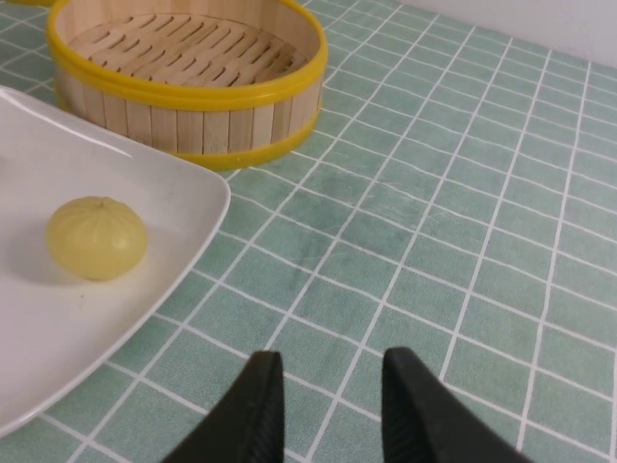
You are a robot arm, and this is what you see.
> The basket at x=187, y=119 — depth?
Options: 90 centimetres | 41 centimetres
41 centimetres
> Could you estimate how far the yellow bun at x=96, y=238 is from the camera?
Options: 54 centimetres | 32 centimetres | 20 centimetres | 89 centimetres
32 centimetres
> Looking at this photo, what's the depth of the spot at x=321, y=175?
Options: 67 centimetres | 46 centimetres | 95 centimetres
46 centimetres
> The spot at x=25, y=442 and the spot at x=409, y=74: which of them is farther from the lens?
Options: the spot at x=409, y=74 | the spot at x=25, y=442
the spot at x=409, y=74
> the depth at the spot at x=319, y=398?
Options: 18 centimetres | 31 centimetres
31 centimetres
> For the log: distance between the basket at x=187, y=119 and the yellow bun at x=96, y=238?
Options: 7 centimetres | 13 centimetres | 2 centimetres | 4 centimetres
13 centimetres
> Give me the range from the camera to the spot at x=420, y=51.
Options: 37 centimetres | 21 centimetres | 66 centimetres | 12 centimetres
66 centimetres
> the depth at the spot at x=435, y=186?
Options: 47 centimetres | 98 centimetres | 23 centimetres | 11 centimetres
47 centimetres
